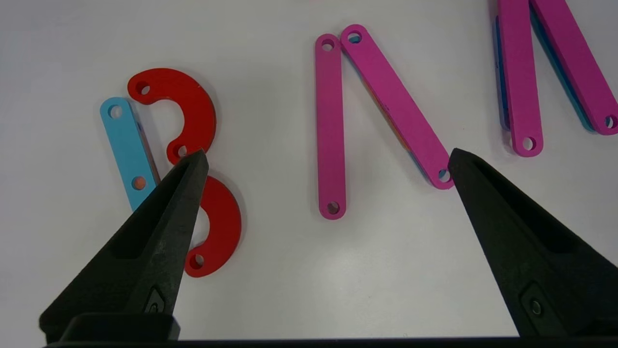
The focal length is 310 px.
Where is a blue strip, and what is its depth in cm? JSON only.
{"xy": [126, 150], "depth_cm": 20.3}
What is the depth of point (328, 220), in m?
0.21
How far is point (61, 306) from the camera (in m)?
0.06
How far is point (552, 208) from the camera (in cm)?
21.8
